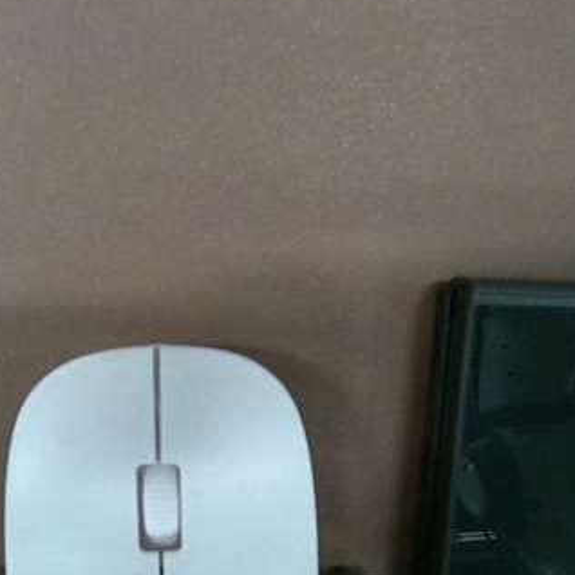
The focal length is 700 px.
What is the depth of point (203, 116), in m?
0.131
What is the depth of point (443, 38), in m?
0.129
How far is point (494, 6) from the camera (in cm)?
12.8
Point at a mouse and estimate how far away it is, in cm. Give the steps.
Pixel: (163, 528)
Endpoints: (6, 563), (317, 563)
Apparent span = 317 - 6 = 311 px
Real span ≈ 5.5 cm
Depth = focal length · real span / apparent span = 700 · 5.5 / 311 = 12.4 cm
